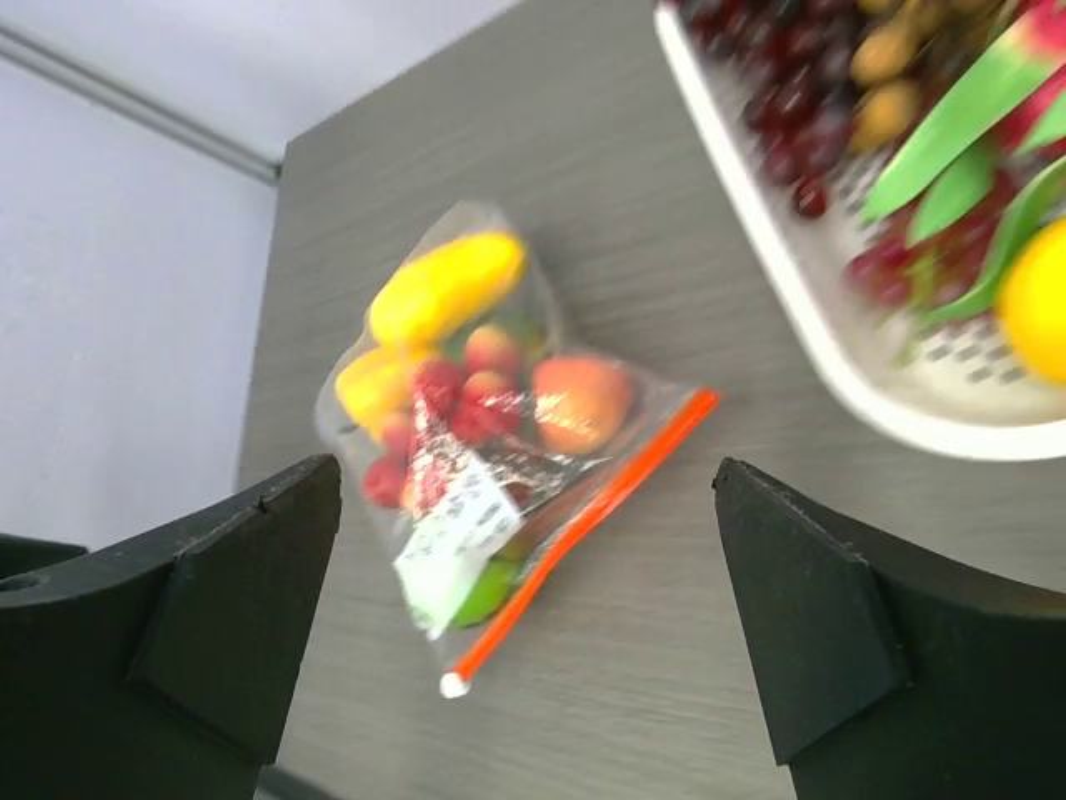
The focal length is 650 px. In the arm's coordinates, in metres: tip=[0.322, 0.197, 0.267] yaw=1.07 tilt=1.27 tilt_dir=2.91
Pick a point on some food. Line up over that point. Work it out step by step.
Food: pixel (583, 392)
Where the gripper would land: (850, 545)
Offset right in the image ≈ -0.122 m
Offset up in the image ≈ 0.091 m
Image right, in the arm's axes = (cos(yaw), sin(yaw)) = (cos(1.07), sin(1.07)) = (0.480, 0.877)
Image up, in the arm's axes = (-sin(yaw), cos(yaw)) = (-0.877, 0.480)
Move = offset right × image right + offset up × image up = -0.122 × (0.480, 0.877) + 0.091 × (-0.877, 0.480) = (-0.138, -0.063) m
New position = tip + move = (0.322, 0.197) + (-0.138, -0.063) = (0.184, 0.134) m
Length of the move = √((-0.138)² + (-0.063)²) = 0.152 m
Lined up already (within 0.02 m)? 0.152 ≥ 0.02, so no
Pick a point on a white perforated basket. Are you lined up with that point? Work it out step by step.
White perforated basket: pixel (963, 400)
Where the gripper would land: (850, 545)
Offset right in the image ≈ 0.061 m
Offset up in the image ≈ 0.063 m
Image right, in the arm's axes = (cos(yaw), sin(yaw)) = (cos(1.07), sin(1.07)) = (0.480, 0.877)
Image up, in the arm's axes = (-sin(yaw), cos(yaw)) = (-0.877, 0.480)
Move = offset right × image right + offset up × image up = 0.061 × (0.480, 0.877) + 0.063 × (-0.877, 0.480) = (-0.026, 0.084) m
New position = tip + move = (0.322, 0.197) + (-0.026, 0.084) = (0.296, 0.281) m
Length of the move = √((-0.026)² + 0.084²) = 0.088 m
Lined up (within 0.02 m)? 0.088 ≥ 0.02, so no
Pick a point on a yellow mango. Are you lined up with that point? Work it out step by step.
Yellow mango: pixel (460, 279)
Where the gripper would land: (850, 545)
Offset right in the image ≈ -0.201 m
Offset up in the image ≈ 0.181 m
Image right, in the arm's axes = (cos(yaw), sin(yaw)) = (cos(1.07), sin(1.07)) = (0.480, 0.877)
Image up, in the arm's axes = (-sin(yaw), cos(yaw)) = (-0.877, 0.480)
Move = offset right × image right + offset up × image up = -0.201 × (0.480, 0.877) + 0.181 × (-0.877, 0.480) = (-0.255, -0.089) m
New position = tip + move = (0.322, 0.197) + (-0.255, -0.089) = (0.067, 0.108) m
Length of the move = √((-0.255)² + (-0.089)²) = 0.270 m
Lined up (within 0.02 m)? 0.270 ≥ 0.02, so no
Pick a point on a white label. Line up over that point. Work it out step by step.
White label: pixel (475, 517)
Where the gripper would land: (850, 545)
Offset right in the image ≈ -0.177 m
Offset up in the image ≈ 0.018 m
Image right, in the arm's axes = (cos(yaw), sin(yaw)) = (cos(1.07), sin(1.07)) = (0.480, 0.877)
Image up, in the arm's axes = (-sin(yaw), cos(yaw)) = (-0.877, 0.480)
Move = offset right × image right + offset up × image up = -0.177 × (0.480, 0.877) + 0.018 × (-0.877, 0.480) = (-0.101, -0.147) m
New position = tip + move = (0.322, 0.197) + (-0.101, -0.147) = (0.221, 0.050) m
Length of the move = √((-0.101)² + (-0.147)²) = 0.178 m
Lined up already (within 0.02 m)? 0.178 ≥ 0.02, so no
